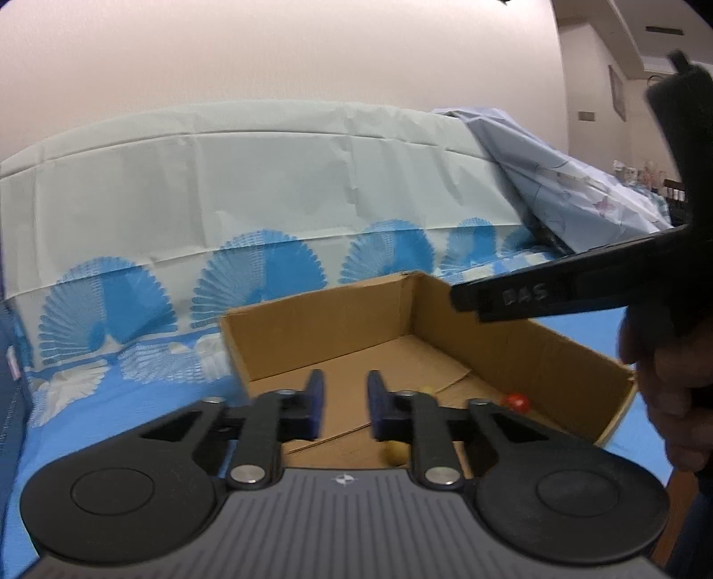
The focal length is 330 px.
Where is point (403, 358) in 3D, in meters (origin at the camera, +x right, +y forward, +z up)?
(0.077, 0.449, -0.083)

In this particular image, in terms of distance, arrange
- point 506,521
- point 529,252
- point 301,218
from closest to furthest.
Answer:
point 506,521 < point 301,218 < point 529,252

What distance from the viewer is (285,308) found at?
39.2cm

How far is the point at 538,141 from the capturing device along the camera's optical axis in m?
0.82

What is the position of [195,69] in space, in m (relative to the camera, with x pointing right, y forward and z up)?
(-0.347, 0.563, 0.521)

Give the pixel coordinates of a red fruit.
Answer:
(517,402)

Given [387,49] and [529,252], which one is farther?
[529,252]

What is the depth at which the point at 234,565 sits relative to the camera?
35 millimetres

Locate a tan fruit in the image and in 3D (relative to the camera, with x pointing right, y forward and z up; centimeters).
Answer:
(396, 451), at (4.5, 28.5, -14.4)

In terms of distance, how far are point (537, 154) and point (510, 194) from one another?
17.3 cm

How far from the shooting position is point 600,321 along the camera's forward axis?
21.80 inches

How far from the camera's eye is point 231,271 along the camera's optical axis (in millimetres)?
563

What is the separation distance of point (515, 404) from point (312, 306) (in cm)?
26.5

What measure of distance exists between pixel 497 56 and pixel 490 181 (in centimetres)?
73.8

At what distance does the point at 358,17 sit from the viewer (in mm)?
714

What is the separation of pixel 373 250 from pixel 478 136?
1.813 feet

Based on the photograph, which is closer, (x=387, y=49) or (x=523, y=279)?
(x=523, y=279)

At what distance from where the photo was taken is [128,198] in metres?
0.45

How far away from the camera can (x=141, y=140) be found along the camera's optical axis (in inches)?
17.64
